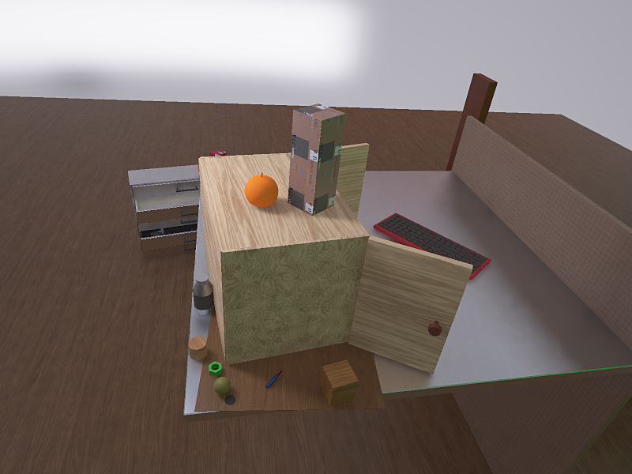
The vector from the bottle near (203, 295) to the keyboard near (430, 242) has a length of 734 mm.
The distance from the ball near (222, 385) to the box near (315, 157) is 482 mm.
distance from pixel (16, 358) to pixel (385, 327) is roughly 1801 mm
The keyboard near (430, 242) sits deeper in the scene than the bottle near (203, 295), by 362 mm.
